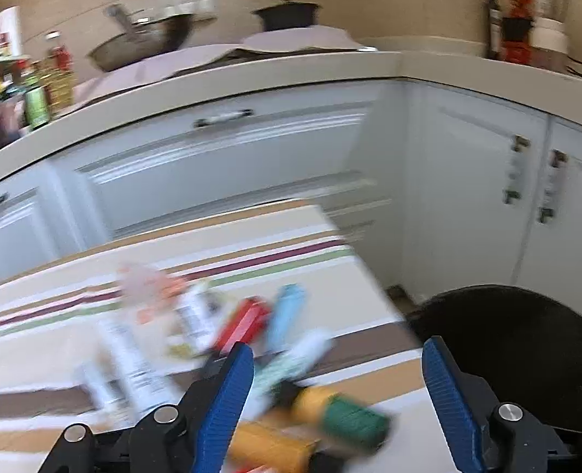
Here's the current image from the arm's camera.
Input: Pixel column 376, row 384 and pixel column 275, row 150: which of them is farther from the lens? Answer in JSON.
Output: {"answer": "pixel column 275, row 150"}
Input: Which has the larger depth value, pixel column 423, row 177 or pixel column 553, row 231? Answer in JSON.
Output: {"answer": "pixel column 423, row 177"}
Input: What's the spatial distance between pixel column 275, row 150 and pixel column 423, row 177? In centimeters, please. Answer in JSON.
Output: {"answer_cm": 34.6}
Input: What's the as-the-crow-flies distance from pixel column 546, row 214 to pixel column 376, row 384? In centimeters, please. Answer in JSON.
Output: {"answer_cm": 40.5}
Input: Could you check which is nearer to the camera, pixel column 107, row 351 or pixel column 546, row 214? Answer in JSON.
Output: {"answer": "pixel column 107, row 351"}
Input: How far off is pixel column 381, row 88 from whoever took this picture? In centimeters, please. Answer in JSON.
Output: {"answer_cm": 68.2}
